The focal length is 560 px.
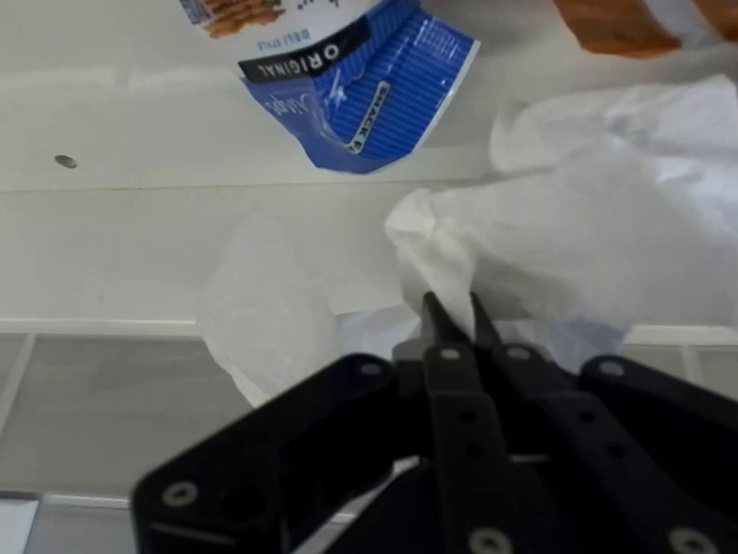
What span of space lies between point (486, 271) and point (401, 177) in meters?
0.215

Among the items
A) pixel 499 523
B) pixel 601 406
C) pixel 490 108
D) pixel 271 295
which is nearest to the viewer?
pixel 499 523

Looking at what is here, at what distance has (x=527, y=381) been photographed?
0.117 m

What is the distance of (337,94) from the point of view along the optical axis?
0.218 metres

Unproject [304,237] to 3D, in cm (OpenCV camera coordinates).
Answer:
(-4.2, -2.6, 36.4)

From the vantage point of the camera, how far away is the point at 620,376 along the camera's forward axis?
11.9cm

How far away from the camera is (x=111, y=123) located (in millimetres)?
337

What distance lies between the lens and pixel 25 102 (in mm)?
325

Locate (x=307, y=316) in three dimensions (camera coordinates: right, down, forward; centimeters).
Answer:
(-2.2, 1.4, 20.1)

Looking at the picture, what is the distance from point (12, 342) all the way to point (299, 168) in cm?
22.1

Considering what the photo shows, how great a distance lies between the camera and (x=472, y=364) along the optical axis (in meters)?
0.124

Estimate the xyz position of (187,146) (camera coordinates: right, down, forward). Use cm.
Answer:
(-11.5, -8.2, 35.3)

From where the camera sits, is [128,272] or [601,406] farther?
[128,272]

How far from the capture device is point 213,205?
38.4 cm

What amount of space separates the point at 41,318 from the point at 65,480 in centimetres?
10.5

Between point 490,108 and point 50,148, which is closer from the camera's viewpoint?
point 490,108

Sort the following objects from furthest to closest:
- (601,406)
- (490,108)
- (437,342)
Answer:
(490,108)
(437,342)
(601,406)

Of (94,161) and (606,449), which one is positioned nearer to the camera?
(606,449)

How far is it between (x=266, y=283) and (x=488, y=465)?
129mm

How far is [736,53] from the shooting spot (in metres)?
0.273

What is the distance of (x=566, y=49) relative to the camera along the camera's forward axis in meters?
0.273

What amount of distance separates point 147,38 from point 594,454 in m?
0.284

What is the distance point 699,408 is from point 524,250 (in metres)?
0.064
